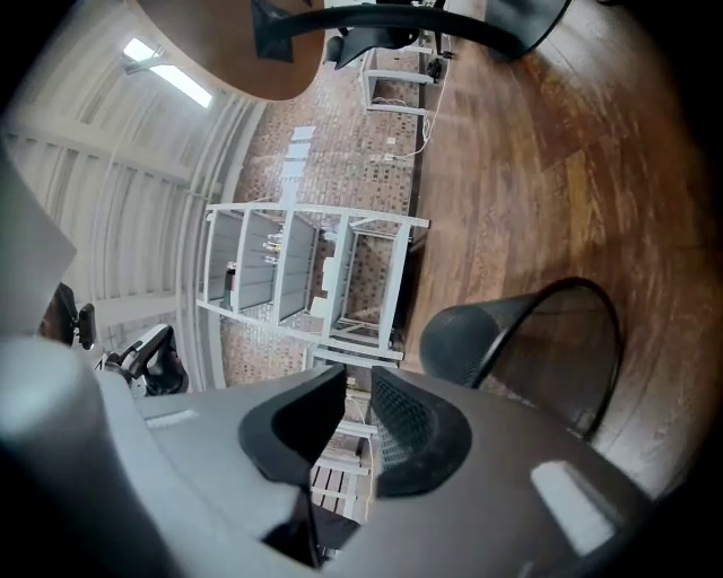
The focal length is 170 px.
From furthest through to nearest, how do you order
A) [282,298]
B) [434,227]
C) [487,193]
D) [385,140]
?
[385,140] > [282,298] > [434,227] > [487,193]

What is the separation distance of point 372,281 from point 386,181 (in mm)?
1015

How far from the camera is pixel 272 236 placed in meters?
1.217

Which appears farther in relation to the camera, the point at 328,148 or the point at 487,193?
the point at 328,148

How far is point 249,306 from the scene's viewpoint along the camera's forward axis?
1.397 m

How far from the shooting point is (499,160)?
0.336m

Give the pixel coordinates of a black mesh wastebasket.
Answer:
(514, 350)

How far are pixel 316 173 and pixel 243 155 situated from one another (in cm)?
118.8

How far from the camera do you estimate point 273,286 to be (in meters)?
1.753

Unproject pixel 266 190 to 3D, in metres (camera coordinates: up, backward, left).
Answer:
(1.091, -1.667, 1.101)

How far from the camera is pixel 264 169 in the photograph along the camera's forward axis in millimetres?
1638

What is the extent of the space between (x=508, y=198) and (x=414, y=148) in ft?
5.465

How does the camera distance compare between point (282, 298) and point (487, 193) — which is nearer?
point (487, 193)

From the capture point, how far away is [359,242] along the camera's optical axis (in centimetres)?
161.5

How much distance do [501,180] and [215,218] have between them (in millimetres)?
1854

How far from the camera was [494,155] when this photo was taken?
0.359m

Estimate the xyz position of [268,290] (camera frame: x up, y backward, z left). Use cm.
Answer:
(-5.9, -167.0, 98.6)

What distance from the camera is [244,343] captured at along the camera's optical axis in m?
1.854
